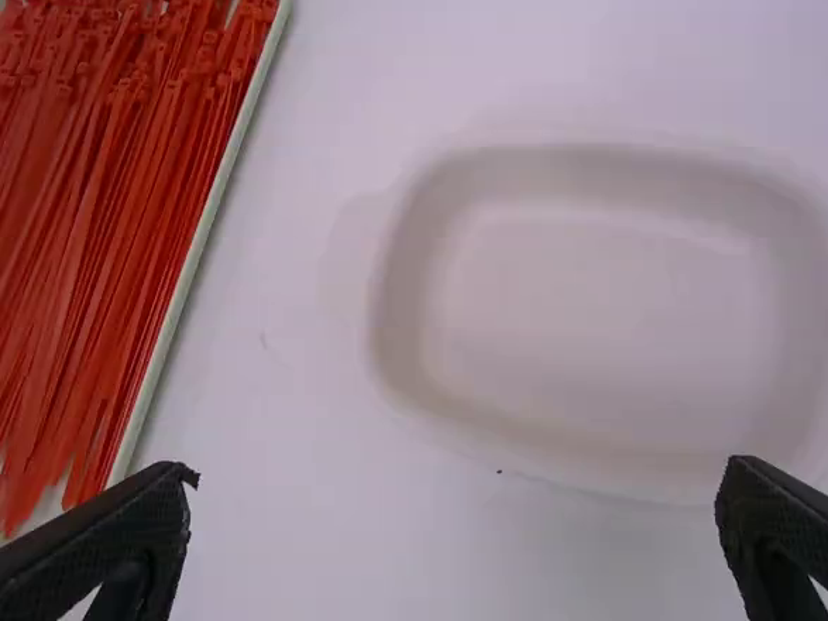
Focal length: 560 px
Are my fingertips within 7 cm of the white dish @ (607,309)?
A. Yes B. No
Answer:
B.
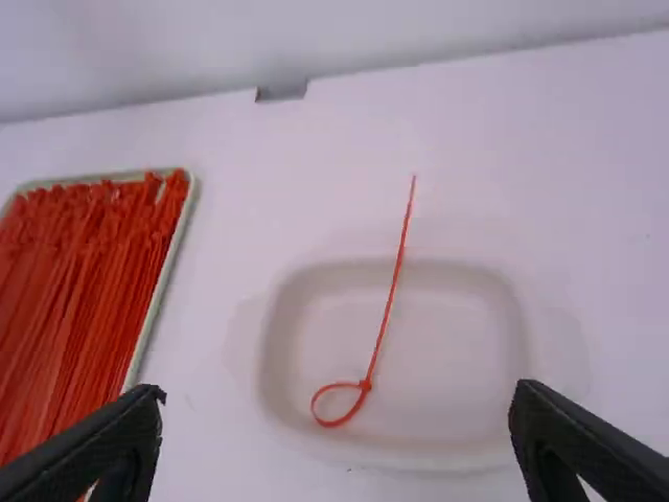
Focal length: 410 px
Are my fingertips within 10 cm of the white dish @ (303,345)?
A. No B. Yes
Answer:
A.
